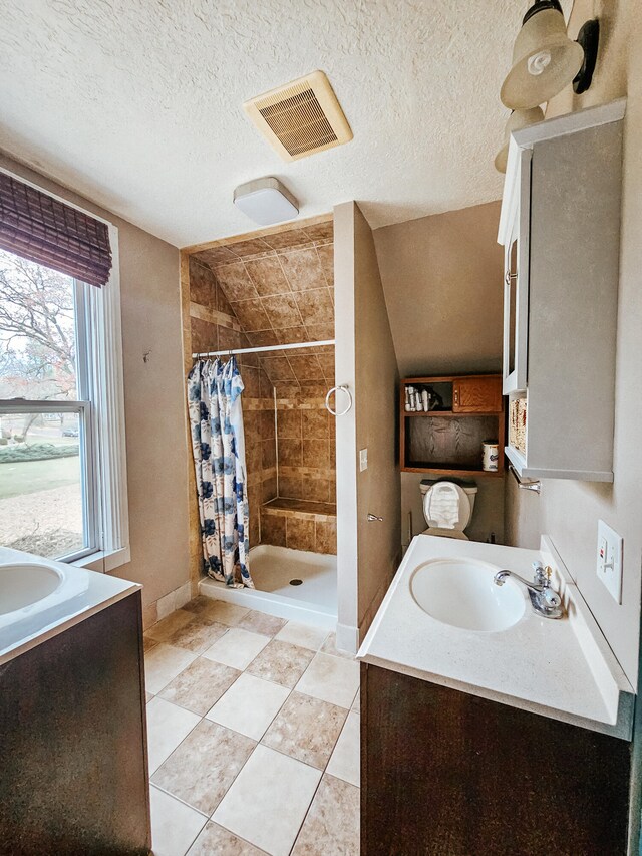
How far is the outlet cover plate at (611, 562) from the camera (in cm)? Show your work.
Opposite edges: (599, 520), (619, 604)
True size ~ 17.8 cm
Size in the image = sqrt((619 - 599)**2 + (604 - 520)**2) = 86 px
Focal length ~ 340 px
Depth = focal length * true size / size in the image = 340 * 17.8 / 86 = 70.4 cm
